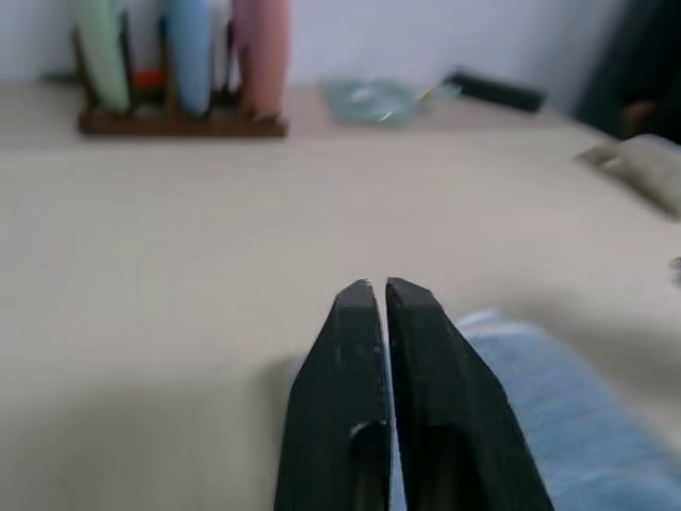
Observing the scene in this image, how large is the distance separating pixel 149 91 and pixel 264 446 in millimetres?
410

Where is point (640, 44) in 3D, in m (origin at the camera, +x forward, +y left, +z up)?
(0.828, -0.603, 0.428)

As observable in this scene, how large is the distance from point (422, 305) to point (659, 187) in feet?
1.874

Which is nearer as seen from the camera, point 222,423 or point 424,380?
point 424,380

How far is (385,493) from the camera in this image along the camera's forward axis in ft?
0.202

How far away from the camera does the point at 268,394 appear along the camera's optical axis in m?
0.208

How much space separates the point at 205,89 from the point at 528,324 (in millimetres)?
360

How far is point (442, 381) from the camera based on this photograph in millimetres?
64

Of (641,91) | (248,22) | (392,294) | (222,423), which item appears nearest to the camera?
(392,294)

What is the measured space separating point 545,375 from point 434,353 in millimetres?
219

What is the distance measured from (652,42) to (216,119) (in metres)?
0.870

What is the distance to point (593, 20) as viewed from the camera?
839 mm

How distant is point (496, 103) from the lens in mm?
750

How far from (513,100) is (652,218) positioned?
14.02 inches

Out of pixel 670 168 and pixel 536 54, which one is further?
pixel 536 54

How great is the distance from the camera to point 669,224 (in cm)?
47.7

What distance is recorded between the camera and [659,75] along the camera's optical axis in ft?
2.615

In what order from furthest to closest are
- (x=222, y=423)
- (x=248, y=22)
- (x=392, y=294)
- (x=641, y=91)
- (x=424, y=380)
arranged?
(x=641, y=91) > (x=248, y=22) > (x=222, y=423) > (x=392, y=294) > (x=424, y=380)

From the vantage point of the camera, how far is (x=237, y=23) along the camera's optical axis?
1.383ft

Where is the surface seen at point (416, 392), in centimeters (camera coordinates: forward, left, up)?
(6.3, -1.2, -2.0)

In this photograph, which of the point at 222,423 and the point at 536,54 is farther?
the point at 536,54

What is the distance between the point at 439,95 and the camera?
71.1cm

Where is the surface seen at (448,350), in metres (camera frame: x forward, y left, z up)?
(0.070, -0.018, -0.015)
